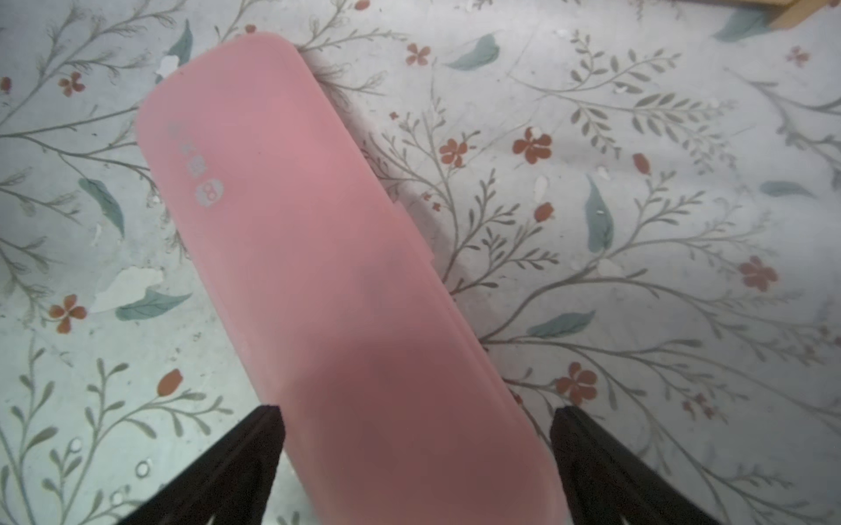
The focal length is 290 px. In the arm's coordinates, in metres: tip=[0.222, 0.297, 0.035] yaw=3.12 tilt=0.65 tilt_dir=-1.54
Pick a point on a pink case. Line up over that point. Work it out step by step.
Pink case: pixel (413, 443)
Where the gripper would land: (420, 409)
Error right in the picture: about -0.003 m
Error up in the picture: about -0.012 m
Picture right, in the arm's axes = (cos(yaw), sin(yaw)) = (cos(3.12), sin(3.12)) = (-1.000, 0.022)
Picture up, in the arm's axes = (-sin(yaw), cos(yaw)) = (-0.022, -1.000)
Move = error right * picture right + error up * picture up = -0.003 * (-1.000, 0.022) + (-0.012) * (-0.022, -1.000) = (0.003, 0.012) m
New position = tip + move = (0.222, 0.297) + (0.003, 0.012) = (0.225, 0.309) m
Distance to move = sqrt(0.003^2 + 0.012^2) = 0.012 m
Lined up to begin with (within 0.02 m)? 0.012 < 0.02, so yes
